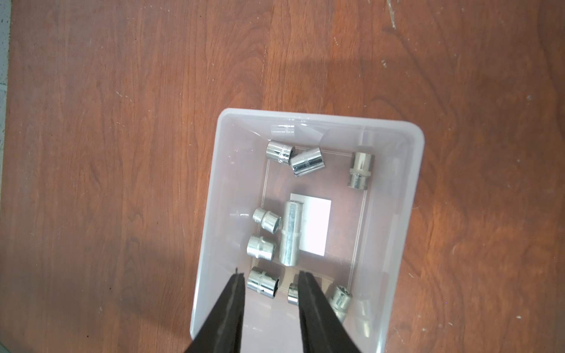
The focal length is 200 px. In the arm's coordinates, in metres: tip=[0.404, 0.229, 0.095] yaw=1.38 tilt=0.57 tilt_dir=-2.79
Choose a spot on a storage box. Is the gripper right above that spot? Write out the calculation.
Storage box: pixel (252, 181)
Going straight down, the gripper lands at: (305, 236)
Offset right in the image ≈ -0.040 m
Offset up in the image ≈ 0.046 m
Image right, in the arm's axes = (cos(yaw), sin(yaw)) = (cos(1.38), sin(1.38)) = (0.190, 0.982)
Image up, in the arm's axes = (-sin(yaw), cos(yaw)) = (-0.982, 0.190)
Move = offset right * image right + offset up * image up = -0.040 * (0.190, 0.982) + 0.046 * (-0.982, 0.190) = (-0.053, -0.031) m
Goal = tip + move = (0.404, 0.229) + (-0.053, -0.031) = (0.351, 0.198) m
Length of the move = sqrt((-0.053)^2 + (-0.031)^2) = 0.061 m
Lined up (within 0.02 m)? 0.061 >= 0.02, so no
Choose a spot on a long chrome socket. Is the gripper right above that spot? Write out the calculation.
Long chrome socket: pixel (291, 231)
Going straight down, the gripper lands at: (305, 236)
Offset right in the image ≈ -0.012 m
Offset up in the image ≈ 0.005 m
Image right, in the arm's axes = (cos(yaw), sin(yaw)) = (cos(1.38), sin(1.38)) = (0.190, 0.982)
Image up, in the arm's axes = (-sin(yaw), cos(yaw)) = (-0.982, 0.190)
Move = offset right * image right + offset up * image up = -0.012 * (0.190, 0.982) + 0.005 * (-0.982, 0.190) = (-0.007, -0.011) m
Goal = tip + move = (0.404, 0.229) + (-0.007, -0.011) = (0.397, 0.218) m
Length of the move = sqrt((-0.007)^2 + (-0.011)^2) = 0.013 m
Lined up (within 0.02 m)? 0.013 < 0.02, so yes
